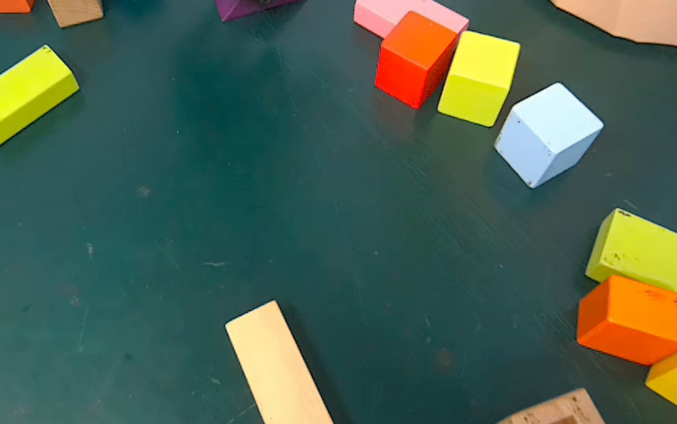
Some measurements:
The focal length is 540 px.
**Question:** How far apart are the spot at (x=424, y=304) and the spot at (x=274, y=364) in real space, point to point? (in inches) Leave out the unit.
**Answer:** 3.0

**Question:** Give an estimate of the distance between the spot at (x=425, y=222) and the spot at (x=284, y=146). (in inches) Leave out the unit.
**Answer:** 3.3

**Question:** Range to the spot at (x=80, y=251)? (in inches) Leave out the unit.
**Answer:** 10.1

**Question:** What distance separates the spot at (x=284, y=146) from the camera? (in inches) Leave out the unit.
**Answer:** 11.8

